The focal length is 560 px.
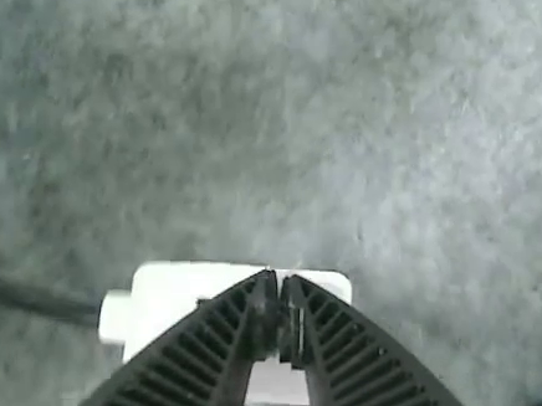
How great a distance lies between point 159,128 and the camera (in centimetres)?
15.2

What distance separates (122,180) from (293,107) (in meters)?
0.050

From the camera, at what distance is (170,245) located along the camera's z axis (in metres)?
0.149

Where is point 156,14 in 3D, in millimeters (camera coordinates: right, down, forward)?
(-31, -51, 155)

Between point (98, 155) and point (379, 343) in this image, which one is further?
point (98, 155)

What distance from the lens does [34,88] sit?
15.1 cm

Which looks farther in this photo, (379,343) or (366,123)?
(366,123)

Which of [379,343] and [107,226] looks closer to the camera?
[379,343]

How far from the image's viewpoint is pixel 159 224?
5.86 inches

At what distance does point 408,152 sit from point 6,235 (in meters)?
0.107

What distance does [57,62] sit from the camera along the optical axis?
15.2cm

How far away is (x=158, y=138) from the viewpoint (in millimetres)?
151

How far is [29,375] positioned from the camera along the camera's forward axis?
144mm

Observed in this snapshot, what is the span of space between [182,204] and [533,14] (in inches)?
4.50

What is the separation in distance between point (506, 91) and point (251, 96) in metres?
0.072

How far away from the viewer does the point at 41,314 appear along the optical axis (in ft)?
0.476

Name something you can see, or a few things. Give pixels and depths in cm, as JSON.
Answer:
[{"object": "white corded block", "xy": [179, 294], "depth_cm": 13.5}]

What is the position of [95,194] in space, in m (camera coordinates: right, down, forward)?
(-0.045, -0.002, 0.149)
